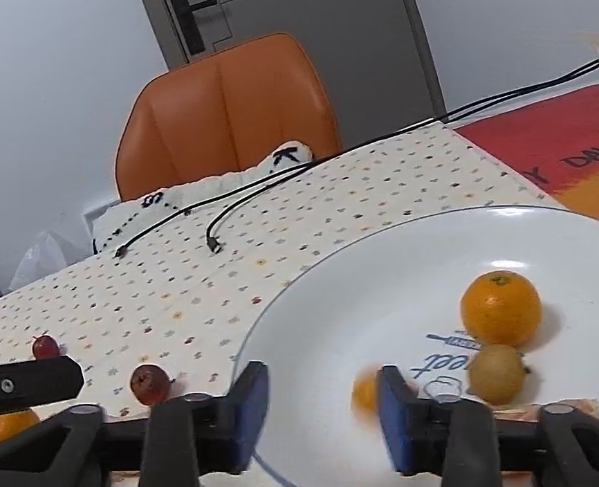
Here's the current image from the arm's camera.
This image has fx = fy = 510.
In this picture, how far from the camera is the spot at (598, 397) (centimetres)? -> 17.9
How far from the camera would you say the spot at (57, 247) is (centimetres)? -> 162.9
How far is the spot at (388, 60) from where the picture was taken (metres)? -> 1.756
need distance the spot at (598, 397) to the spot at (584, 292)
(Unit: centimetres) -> 6.8
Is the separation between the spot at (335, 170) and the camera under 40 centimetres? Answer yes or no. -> no
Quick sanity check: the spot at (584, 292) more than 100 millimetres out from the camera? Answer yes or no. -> yes
